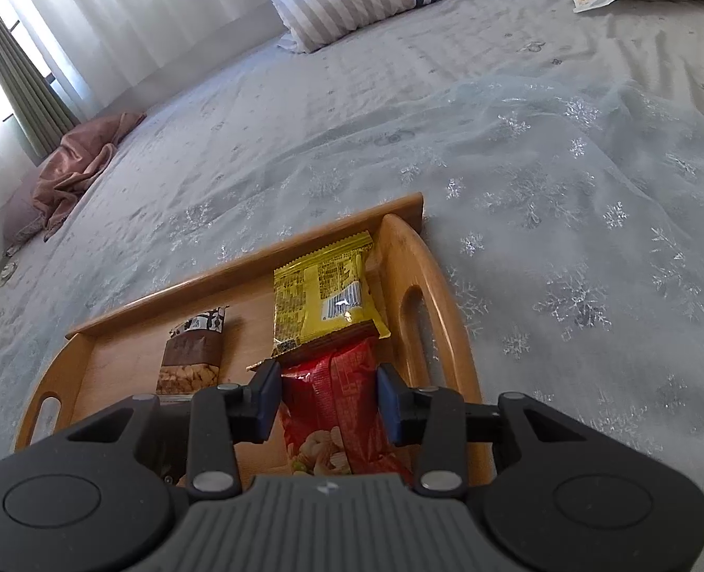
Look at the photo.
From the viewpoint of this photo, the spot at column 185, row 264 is 37.0 cm away.
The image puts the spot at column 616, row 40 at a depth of 36.2 cm.
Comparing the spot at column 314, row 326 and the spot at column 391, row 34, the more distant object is the spot at column 391, row 34.
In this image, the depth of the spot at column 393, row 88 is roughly 47.8 cm.
